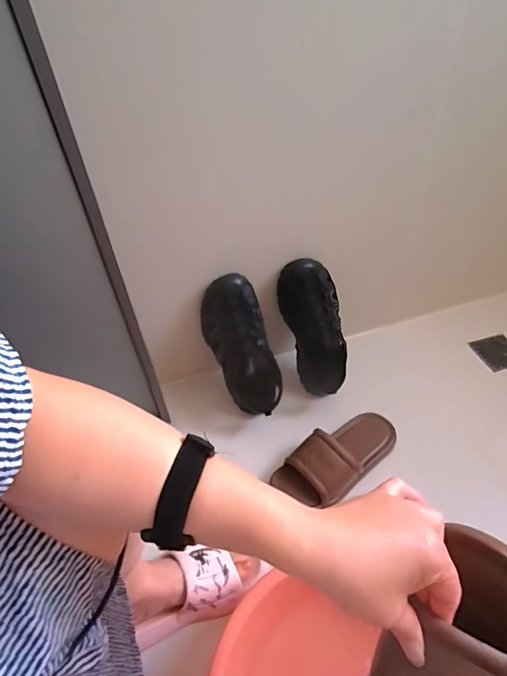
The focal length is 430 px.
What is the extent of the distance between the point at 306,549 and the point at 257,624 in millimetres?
440

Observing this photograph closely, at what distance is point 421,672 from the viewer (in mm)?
295

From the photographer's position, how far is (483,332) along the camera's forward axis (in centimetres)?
107.3

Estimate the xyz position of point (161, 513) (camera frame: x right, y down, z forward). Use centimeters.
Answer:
(-6.0, 11.6, 27.7)

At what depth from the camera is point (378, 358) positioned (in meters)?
1.028

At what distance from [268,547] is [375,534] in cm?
7.3

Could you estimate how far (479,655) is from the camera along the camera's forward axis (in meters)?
0.283

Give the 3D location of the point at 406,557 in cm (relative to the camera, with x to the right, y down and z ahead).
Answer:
(9.9, 14.1, 27.6)

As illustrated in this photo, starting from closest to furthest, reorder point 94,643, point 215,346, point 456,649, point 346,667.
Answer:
point 456,649
point 94,643
point 346,667
point 215,346

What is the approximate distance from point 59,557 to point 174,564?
0.365 meters

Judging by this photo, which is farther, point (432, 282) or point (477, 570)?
point (432, 282)

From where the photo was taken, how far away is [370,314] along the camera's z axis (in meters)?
1.130

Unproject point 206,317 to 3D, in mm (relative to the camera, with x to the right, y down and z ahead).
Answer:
(-94, -40, 843)

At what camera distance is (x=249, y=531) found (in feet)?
0.860

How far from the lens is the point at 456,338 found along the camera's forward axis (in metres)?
1.062

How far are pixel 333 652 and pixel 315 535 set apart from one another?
0.458 meters

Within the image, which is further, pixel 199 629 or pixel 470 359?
pixel 470 359

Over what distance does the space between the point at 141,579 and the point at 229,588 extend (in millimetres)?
147

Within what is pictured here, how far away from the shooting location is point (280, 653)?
1.936 feet

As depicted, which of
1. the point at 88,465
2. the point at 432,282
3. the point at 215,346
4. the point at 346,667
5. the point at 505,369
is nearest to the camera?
the point at 88,465

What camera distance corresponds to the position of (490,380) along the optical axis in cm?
99.5

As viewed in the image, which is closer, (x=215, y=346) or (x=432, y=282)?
(x=215, y=346)

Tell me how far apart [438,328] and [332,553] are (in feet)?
3.045
